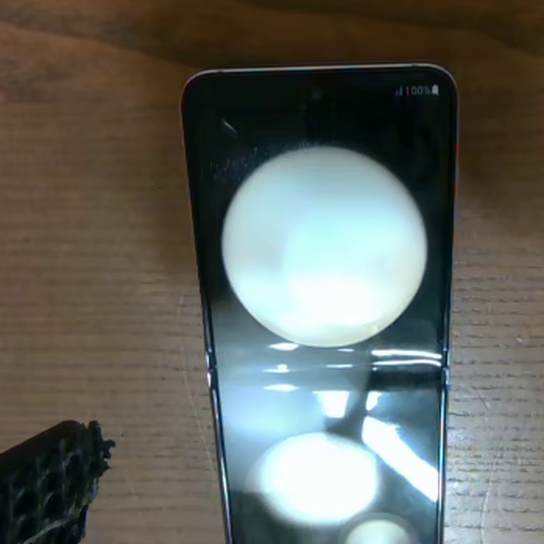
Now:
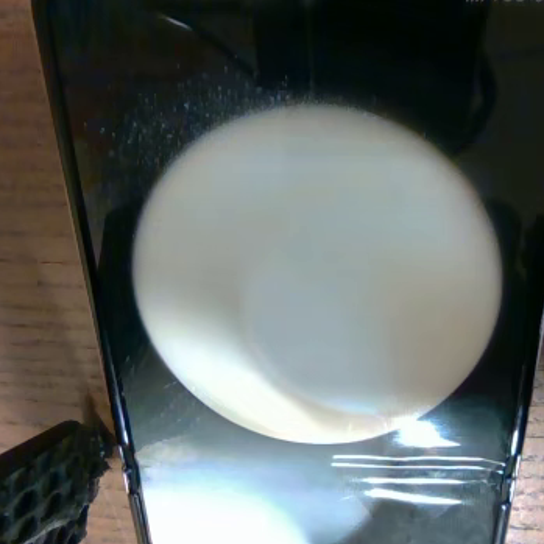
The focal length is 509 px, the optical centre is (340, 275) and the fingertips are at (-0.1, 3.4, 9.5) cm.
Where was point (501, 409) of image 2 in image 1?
[434, 322]
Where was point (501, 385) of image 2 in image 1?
[433, 307]
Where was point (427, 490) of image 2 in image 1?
[395, 377]
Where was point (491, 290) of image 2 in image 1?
[420, 247]
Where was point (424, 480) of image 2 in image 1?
[393, 371]
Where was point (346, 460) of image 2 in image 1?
[345, 357]
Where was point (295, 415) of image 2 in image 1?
[313, 328]
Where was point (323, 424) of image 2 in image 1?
[330, 334]
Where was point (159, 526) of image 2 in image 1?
[227, 412]
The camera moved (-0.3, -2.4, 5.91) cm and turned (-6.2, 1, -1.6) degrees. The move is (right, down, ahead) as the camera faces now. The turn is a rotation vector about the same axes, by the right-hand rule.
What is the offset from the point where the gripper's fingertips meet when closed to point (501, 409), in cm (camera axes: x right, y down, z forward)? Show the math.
Match in image 1: (434, 322)
Lens distortion: small
Without the rotation = (434, 322) rotated by (6.2, -1, 1.6) degrees = (424, 269)
Disparity in y = 269 - 409 = -140 px
Pixels from centre = 269 - 275 = -6 px
Depth = (focal length * move down - pixels from centre * move ahead) / disparity = (509 * (-2.4) - (-6) * 5.91) / (-140) = (-1221.6 - (-35.46)) / (-140) = -1186.14 / (-140) = 8.5 cm
Right of the camera = (x - centre x) * depth / focal length = (501 - 340) * 8.5 / 509 = 2.7 cm
Down from the camera = (y - centre y) * depth / focal length = (409 - 275) * 8.5 / 509 = 2.2 cm
Offset = (right, down, depth) - fingertips = (2.7, 2.2, 8.5) - (-0.1, 3.4, 9.5) = (2.8, -1.2, -1.0) cm
Would the fingertips close on that exact spot? maybe
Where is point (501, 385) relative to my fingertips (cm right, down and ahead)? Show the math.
Match in image 1: (433, 307)
Lens distortion: small
Without the rotation = (433, 307) rotated by (6.2, -1, 1.6) degrees = (424, 254)
Disparity in y = 254 - 385 = -131 px
Pixels from centre = 254 - 275 = -21 px
Depth = (focal length * move down - pixels from centre * move ahead) / disparity = (509 * (-2.4) - (-21) * 5.91) / (-131) = (-1221.6 - (-124.11)) / (-131) = -1097.49 / (-131) = 8.4 cm
Right of the camera = (x - centre x) * depth / focal length = (501 - 340) * 8.4 / 509 = 2.7 cm
Down from the camera = (y - centre y) * depth / focal length = (385 - 275) * 8.4 / 509 = 1.8 cm
Offset = (right, down, depth) - fingertips = (2.7, 1.8, 8.4) - (-0.1, 3.4, 9.5) = (2.8, -1.6, -1.1) cm
Would the fingertips close on that exact spot? no
